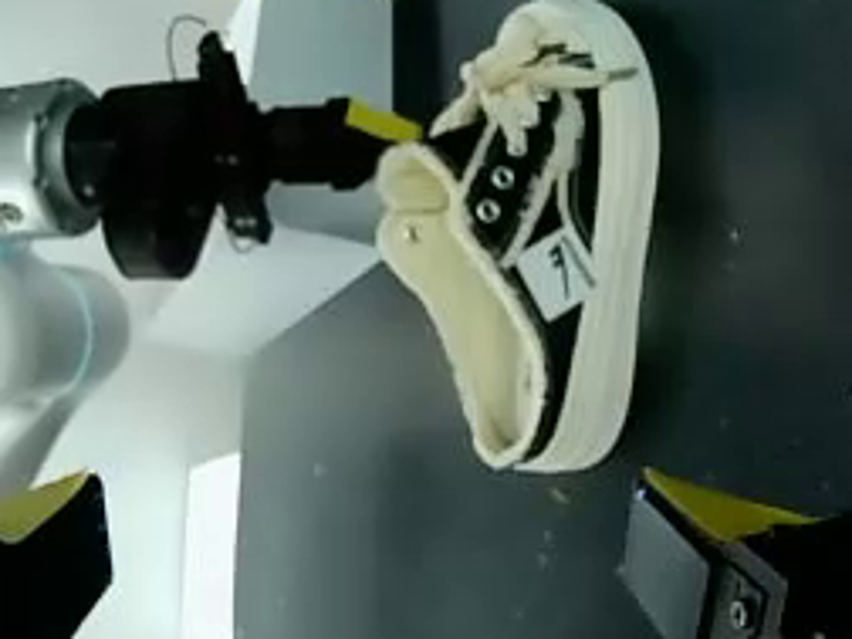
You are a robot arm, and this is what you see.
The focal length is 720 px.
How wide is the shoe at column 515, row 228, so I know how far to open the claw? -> My estimate is 136 mm.
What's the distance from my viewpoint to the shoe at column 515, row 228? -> 320 mm, roughly.
